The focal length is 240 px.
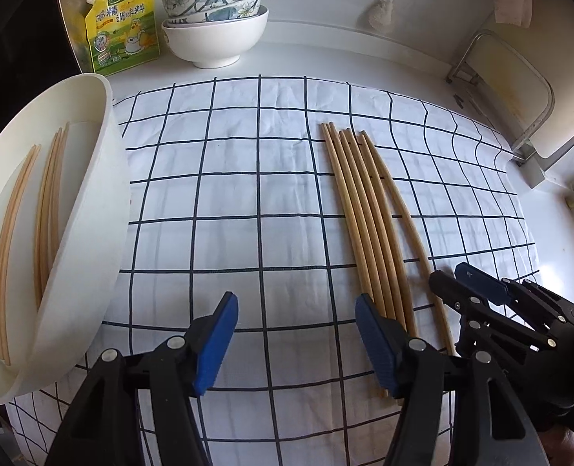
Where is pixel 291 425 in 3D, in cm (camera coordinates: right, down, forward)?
(0.1, 12.3, 11.8)

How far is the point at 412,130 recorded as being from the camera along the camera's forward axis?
0.754 feet

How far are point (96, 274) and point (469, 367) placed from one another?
0.17 meters

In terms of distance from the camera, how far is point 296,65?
10.74 inches

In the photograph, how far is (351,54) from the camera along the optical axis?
0.31 metres

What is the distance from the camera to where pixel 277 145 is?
0.20m

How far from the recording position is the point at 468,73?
0.31m

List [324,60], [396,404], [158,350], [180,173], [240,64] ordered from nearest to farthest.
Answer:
[158,350]
[396,404]
[180,173]
[240,64]
[324,60]

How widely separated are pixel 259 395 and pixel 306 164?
17.8 cm

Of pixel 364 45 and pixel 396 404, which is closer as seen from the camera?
pixel 396 404

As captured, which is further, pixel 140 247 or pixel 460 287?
pixel 140 247

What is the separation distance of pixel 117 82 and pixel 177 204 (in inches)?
10.91

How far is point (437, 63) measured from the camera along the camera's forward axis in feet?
1.02

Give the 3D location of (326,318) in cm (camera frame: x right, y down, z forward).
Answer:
(2.5, 5.6, 15.0)

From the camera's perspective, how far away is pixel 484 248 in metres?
0.19

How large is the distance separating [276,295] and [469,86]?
54.0 cm

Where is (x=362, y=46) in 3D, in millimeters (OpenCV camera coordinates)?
(125, -322, 306)

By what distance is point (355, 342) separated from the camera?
145 millimetres

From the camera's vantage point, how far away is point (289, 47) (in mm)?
297

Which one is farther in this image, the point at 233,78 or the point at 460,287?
the point at 233,78

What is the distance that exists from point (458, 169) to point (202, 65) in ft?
1.14

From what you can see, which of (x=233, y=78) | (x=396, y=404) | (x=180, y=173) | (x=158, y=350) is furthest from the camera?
(x=233, y=78)

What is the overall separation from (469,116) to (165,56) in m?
0.52
